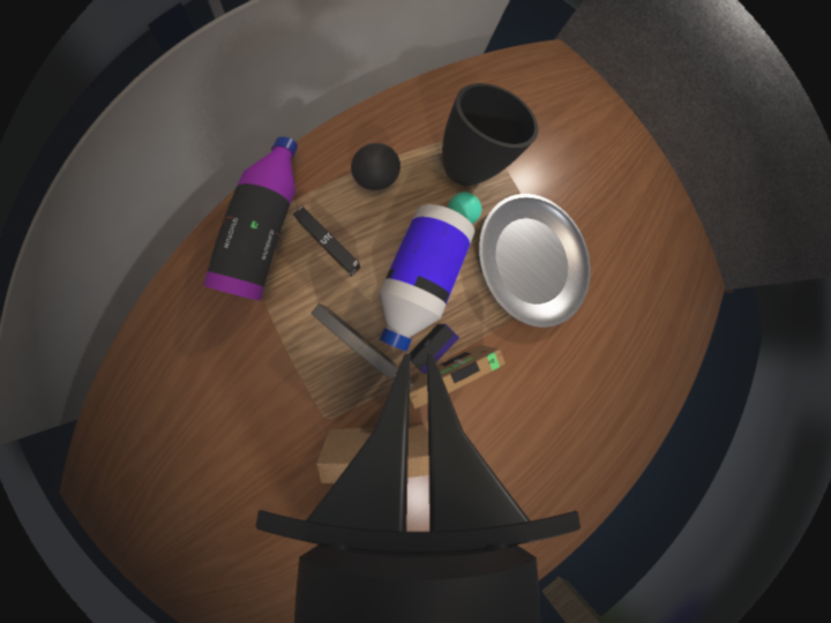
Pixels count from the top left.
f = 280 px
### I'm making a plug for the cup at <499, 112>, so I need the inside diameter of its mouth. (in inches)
Approximately 3.2 inches

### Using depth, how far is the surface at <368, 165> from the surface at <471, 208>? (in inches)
Approximately 4.7 inches

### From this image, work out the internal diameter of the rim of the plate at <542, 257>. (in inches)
Approximately 6.5 inches

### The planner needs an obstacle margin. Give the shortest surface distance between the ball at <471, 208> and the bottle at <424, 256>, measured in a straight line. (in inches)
Approximately 0.5 inches

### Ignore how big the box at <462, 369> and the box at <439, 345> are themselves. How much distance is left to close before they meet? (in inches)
Approximately 0.2 inches

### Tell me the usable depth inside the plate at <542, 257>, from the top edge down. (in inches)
Approximately 0.7 inches

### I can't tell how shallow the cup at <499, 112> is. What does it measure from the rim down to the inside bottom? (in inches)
Approximately 4.3 inches

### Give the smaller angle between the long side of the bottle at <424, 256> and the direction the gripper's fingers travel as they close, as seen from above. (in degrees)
Approximately 67°

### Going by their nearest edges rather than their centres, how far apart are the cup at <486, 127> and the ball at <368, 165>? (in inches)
Approximately 2.0 inches

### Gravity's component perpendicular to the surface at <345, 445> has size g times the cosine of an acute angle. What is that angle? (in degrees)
Approximately 90°

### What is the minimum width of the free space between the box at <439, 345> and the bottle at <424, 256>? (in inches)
Approximately 0.3 inches

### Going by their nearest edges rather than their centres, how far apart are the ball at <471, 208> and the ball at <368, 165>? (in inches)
Approximately 2.6 inches

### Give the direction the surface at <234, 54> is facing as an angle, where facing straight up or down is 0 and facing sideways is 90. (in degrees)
Approximately 90°

